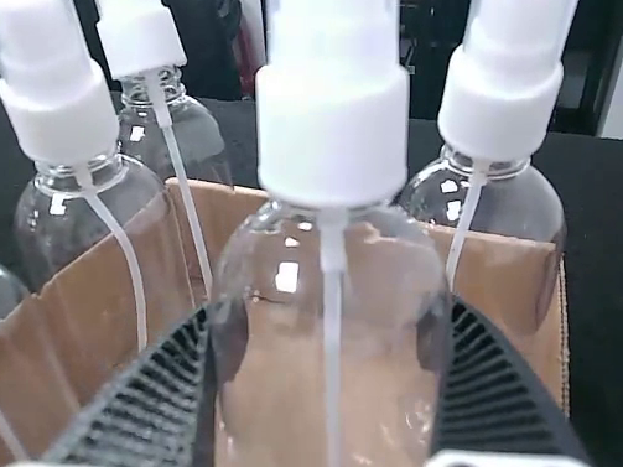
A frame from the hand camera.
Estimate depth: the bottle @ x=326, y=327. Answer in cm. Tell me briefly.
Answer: In this image, the depth of the bottle @ x=326, y=327 is roughly 10 centimetres.
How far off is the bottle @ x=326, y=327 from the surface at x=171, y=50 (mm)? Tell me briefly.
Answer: The vector from the surface at x=171, y=50 to the bottle @ x=326, y=327 has a length of 123 millimetres.
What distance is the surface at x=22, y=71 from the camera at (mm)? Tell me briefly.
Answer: From the lens, the surface at x=22, y=71 is about 124 millimetres away.
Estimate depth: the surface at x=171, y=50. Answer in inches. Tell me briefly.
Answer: The distance between the lens and the surface at x=171, y=50 is 7 inches.
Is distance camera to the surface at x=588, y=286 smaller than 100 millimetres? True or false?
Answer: False
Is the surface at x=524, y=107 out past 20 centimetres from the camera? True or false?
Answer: False
